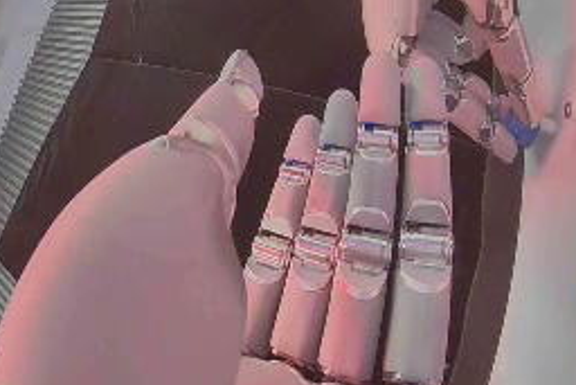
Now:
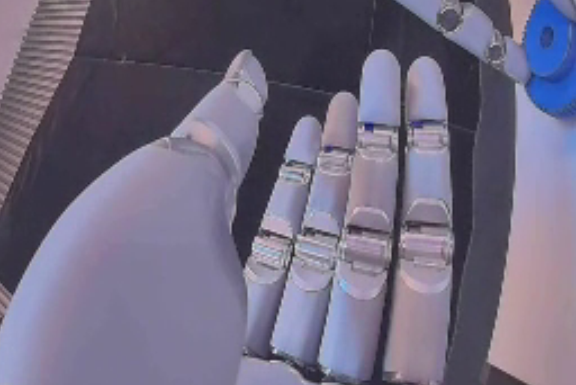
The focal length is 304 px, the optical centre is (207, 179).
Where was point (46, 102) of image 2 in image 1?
[62, 100]
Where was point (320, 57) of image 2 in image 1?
[334, 69]
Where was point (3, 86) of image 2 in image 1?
[19, 82]
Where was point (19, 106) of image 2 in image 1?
[35, 103]
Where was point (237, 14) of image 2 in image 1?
[253, 22]
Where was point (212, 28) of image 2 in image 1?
[228, 35]
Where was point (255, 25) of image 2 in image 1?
[268, 34]
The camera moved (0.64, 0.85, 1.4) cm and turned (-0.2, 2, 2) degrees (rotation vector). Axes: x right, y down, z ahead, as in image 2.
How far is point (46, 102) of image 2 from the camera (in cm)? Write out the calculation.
Same point in image 1: (62, 100)
Lens distortion: too large to triangulate
Estimated depth ≈ 116.3 cm
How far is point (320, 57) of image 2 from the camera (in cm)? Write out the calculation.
Same point in image 1: (334, 69)
Lens distortion: too large to triangulate
Estimated depth ≈ 72.7 cm
